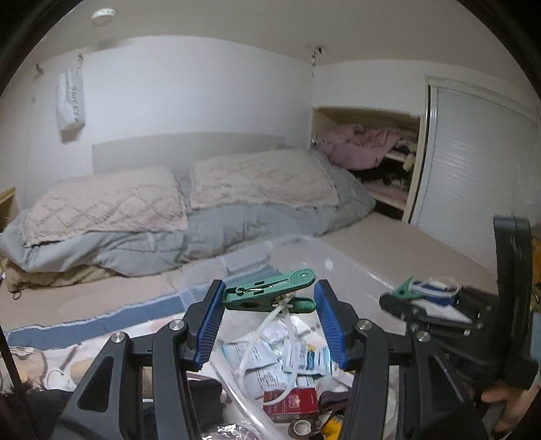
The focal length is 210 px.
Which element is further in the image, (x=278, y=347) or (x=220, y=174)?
(x=220, y=174)

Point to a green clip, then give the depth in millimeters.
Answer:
(271,292), 100 millimeters

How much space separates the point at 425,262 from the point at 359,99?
97.5cm

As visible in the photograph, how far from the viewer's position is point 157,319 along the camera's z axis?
1.260 ft

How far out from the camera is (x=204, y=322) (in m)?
0.079

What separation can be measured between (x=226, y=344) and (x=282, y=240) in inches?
9.40

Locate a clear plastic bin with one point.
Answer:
(257, 257)

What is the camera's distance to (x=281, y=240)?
386mm

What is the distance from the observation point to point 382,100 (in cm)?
85.7

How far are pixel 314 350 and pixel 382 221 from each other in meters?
0.876

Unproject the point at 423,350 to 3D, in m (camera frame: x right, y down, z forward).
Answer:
(0.059, 0.045, 0.052)

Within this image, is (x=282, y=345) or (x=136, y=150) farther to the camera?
(x=136, y=150)

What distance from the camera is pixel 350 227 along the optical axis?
93.6cm

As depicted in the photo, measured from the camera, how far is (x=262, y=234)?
2.561ft

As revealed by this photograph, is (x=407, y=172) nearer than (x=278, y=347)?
No

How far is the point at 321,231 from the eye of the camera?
866 mm

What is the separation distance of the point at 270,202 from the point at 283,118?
28.71 inches

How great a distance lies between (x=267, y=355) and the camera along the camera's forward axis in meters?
0.343

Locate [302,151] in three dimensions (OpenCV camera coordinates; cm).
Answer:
(19.5, -46.0, 111.3)
